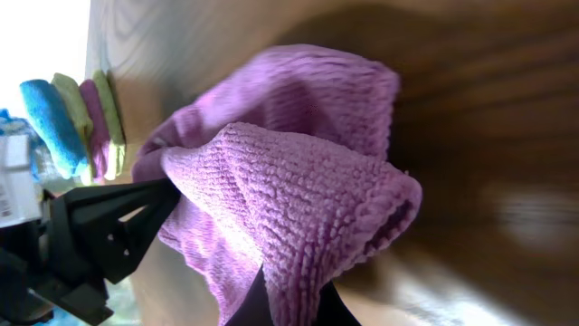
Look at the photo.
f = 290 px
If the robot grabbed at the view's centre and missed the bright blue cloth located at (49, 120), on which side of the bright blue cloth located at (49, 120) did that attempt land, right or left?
right
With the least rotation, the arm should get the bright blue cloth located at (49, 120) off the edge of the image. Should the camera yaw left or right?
right
